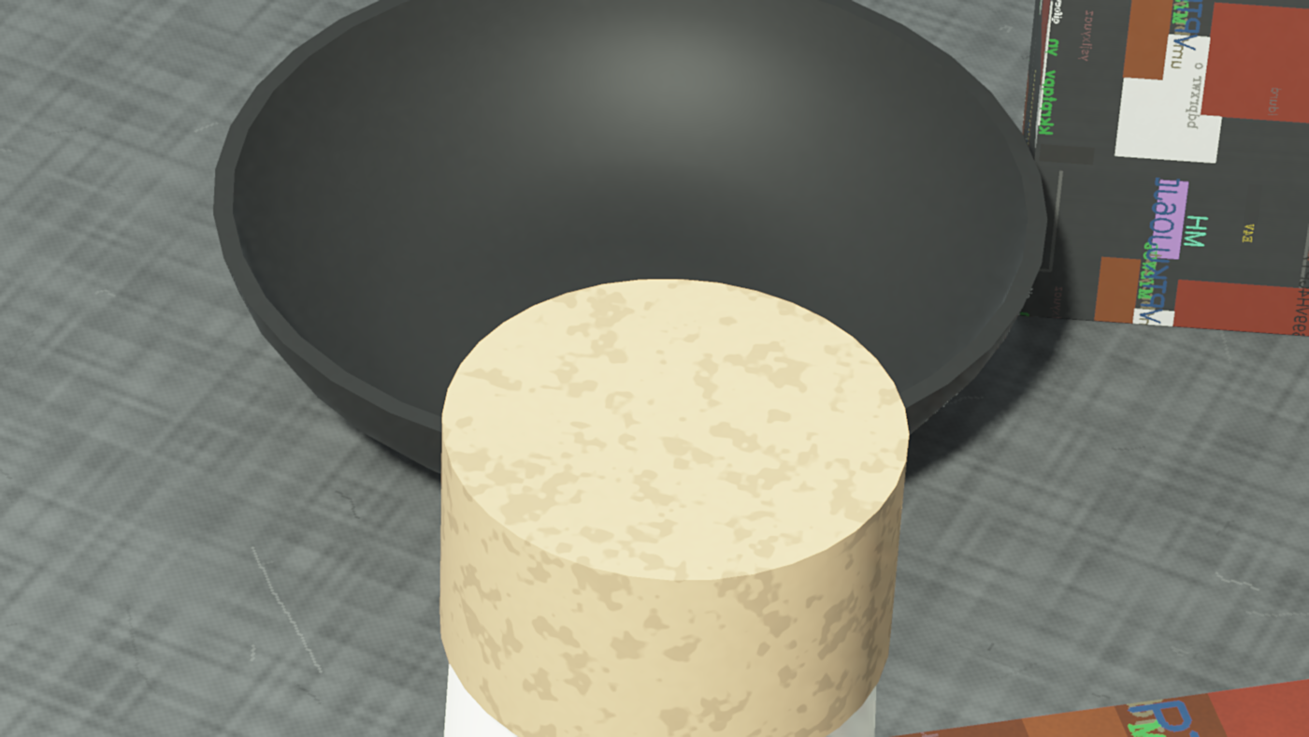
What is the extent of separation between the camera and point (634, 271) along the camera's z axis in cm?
81.7

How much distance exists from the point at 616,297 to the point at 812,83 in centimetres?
49.6

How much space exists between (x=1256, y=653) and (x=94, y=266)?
199 millimetres

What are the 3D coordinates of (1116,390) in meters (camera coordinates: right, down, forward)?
(0.073, 0.003, 0.805)

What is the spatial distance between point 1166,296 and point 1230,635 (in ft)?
0.239

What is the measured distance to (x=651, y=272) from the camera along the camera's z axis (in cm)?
81.7

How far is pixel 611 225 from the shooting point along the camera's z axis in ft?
2.711

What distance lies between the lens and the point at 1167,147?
0.794 metres

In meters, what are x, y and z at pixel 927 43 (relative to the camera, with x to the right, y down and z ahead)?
(0.044, -0.052, 0.819)

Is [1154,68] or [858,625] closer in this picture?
[858,625]

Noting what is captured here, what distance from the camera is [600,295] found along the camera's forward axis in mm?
337

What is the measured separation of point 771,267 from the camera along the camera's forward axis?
81.9cm

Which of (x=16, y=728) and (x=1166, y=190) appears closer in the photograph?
(x=16, y=728)

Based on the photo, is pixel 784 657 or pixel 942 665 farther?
pixel 942 665

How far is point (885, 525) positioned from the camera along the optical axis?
0.324 meters

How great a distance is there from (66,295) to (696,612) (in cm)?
50.7

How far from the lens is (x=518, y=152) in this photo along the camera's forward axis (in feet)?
2.728

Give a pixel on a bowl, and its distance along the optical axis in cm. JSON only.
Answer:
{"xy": [615, 175], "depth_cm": 83.3}
